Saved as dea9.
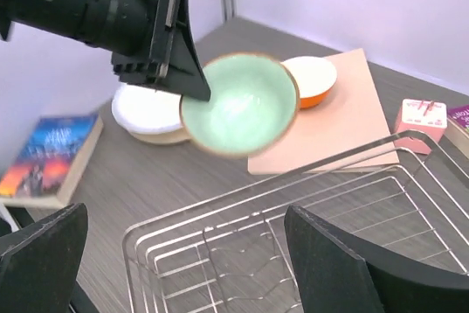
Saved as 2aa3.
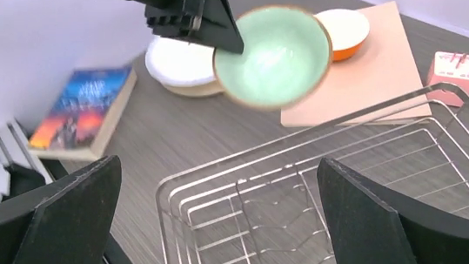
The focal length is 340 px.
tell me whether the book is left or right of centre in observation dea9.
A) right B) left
B
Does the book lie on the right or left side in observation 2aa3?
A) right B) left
B
